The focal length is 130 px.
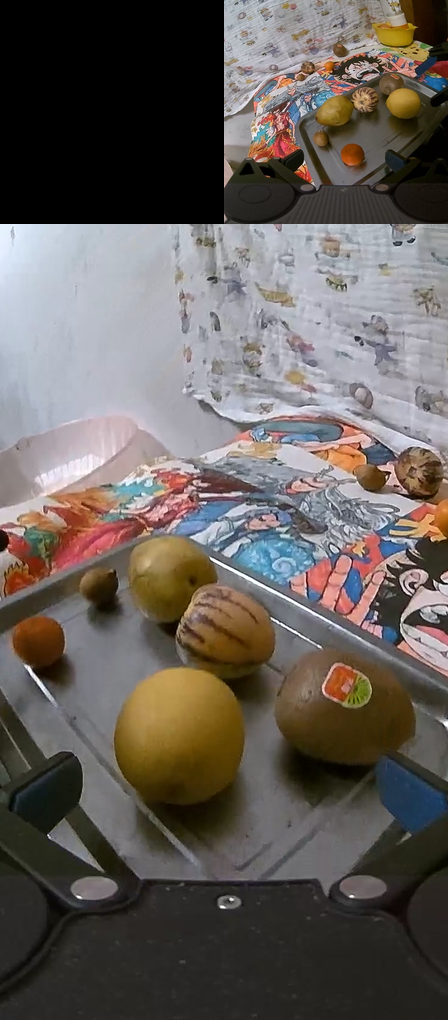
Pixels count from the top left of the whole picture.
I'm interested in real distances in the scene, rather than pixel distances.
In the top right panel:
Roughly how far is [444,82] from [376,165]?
272 millimetres

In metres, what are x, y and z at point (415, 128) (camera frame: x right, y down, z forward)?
(0.141, 0.028, 0.192)

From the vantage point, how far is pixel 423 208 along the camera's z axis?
0.105ft

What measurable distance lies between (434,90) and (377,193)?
0.28 m

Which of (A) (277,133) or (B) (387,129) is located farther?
(A) (277,133)

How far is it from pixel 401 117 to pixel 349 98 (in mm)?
133

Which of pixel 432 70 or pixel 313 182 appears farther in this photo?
pixel 432 70

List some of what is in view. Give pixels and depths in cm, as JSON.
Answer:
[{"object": "tray", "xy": [378, 138], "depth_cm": 20.4}]

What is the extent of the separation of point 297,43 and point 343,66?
0.22 meters

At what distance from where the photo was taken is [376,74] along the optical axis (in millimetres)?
349

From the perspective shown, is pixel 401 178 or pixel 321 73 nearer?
pixel 401 178

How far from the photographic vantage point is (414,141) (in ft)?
0.54

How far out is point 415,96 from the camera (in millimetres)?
185

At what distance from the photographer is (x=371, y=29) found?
0.53 m

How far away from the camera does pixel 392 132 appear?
7.99 inches

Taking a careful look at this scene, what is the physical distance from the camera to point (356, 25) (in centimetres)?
48.5

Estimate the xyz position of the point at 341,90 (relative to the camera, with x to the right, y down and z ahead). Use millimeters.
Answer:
(15, -58, 338)

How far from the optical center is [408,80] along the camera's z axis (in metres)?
0.28
